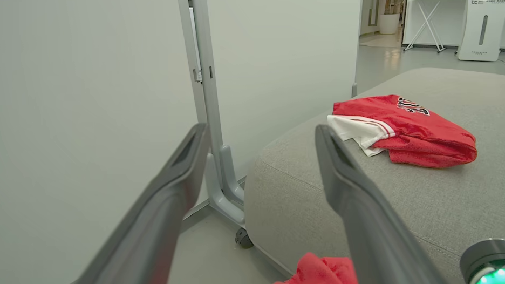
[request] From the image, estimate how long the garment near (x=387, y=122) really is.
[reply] ~27.0 cm.
